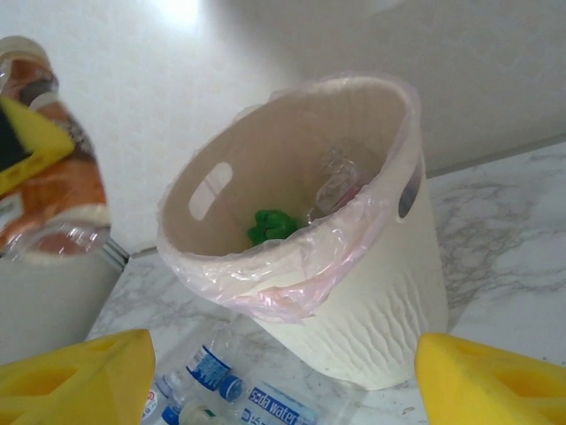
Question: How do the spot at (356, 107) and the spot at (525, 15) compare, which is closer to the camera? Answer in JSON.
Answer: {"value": "spot at (356, 107)"}

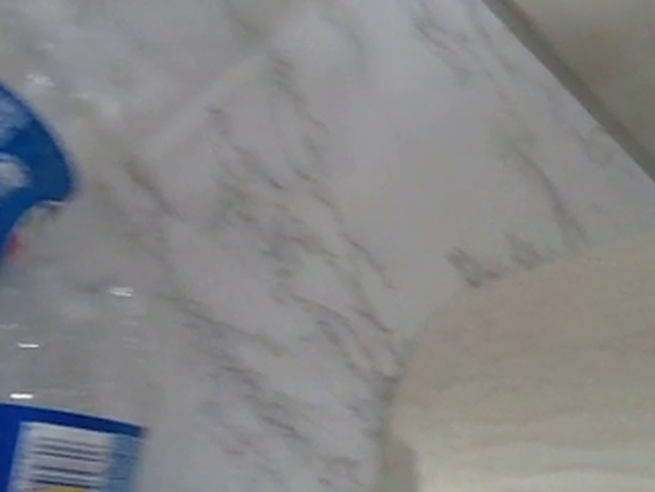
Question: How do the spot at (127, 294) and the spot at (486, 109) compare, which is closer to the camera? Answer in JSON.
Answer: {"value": "spot at (127, 294)"}

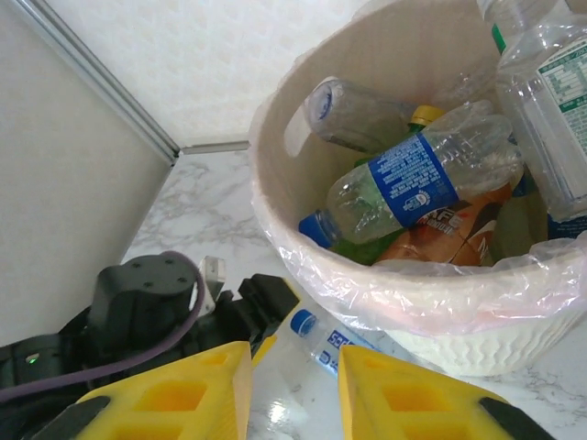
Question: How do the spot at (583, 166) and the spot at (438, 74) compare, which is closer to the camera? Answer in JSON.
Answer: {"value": "spot at (583, 166)"}

